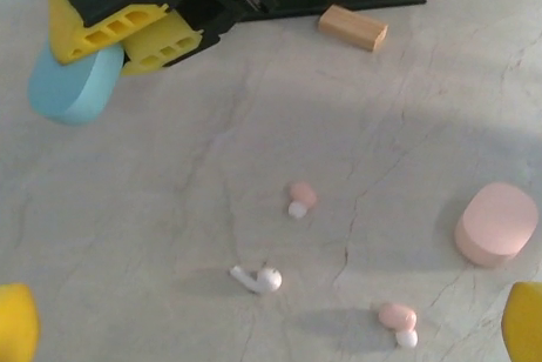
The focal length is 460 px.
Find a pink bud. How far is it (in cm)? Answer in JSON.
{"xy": [300, 196], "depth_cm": 32.0}
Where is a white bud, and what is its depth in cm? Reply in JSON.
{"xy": [262, 279], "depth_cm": 28.3}
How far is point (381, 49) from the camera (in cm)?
44.1
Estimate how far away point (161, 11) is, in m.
0.217
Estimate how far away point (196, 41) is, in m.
0.252
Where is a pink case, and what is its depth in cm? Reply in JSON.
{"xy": [496, 222], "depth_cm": 29.6}
